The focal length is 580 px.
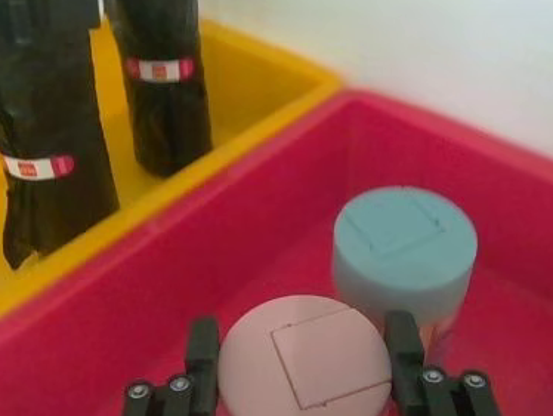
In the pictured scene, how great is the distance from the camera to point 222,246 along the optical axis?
0.263 m

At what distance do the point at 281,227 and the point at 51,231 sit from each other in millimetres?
110

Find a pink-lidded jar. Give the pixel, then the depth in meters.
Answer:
(305, 366), 0.154 meters

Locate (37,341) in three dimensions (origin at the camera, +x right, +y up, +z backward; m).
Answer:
(-0.083, -0.046, -0.202)

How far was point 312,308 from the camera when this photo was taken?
166 millimetres

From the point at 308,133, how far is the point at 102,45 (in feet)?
0.493

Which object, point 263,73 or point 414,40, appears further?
point 263,73

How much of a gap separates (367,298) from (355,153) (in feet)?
0.439

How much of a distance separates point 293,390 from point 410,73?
0.202 meters

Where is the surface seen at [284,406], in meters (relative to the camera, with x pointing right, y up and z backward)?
(0.002, -0.050, -0.147)

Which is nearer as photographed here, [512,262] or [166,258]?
[166,258]

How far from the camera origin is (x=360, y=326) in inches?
6.38

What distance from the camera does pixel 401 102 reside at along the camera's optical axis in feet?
0.987

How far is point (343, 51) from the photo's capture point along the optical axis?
322 millimetres

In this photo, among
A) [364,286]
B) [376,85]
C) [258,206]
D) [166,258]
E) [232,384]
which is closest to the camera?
[232,384]

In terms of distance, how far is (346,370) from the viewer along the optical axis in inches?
6.04

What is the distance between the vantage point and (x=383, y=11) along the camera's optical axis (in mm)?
296

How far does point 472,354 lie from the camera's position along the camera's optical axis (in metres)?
0.258
